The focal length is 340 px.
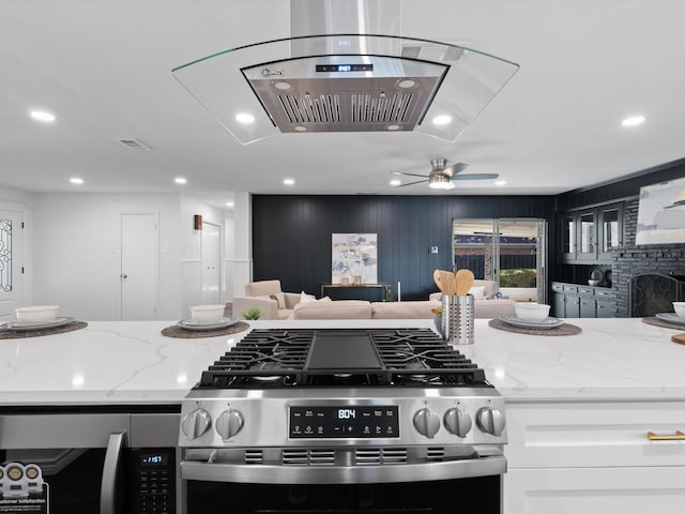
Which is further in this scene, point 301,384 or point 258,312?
point 258,312

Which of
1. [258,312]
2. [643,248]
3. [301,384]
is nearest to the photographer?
[301,384]

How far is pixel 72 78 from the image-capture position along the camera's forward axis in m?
2.12

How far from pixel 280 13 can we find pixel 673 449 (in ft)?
6.73

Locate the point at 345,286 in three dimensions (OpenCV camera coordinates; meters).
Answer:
(0.05, 0.54, 6.25)

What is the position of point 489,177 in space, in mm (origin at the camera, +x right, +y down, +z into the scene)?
(1764, -956, 4105)

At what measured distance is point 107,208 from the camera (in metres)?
6.20

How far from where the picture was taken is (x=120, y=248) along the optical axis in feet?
20.5

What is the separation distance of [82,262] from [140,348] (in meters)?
6.42

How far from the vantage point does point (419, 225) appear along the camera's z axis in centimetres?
660

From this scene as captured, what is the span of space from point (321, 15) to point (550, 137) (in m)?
2.99

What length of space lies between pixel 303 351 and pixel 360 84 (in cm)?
81

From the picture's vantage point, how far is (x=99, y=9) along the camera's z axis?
1.51 m

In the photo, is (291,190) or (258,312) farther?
(291,190)

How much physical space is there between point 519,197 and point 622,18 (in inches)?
213

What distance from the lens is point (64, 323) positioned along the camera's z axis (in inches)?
58.6

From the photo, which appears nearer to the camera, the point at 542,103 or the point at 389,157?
the point at 542,103

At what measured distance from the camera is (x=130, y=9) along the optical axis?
1.51 m

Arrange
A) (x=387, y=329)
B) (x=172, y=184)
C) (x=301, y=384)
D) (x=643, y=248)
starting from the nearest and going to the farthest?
(x=301, y=384) < (x=387, y=329) < (x=643, y=248) < (x=172, y=184)

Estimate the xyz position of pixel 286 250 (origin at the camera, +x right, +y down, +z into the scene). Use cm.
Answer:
(-108, -13, 658)

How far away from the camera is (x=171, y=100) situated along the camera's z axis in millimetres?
2422

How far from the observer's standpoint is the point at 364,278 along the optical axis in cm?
655

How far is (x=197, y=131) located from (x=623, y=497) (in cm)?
344
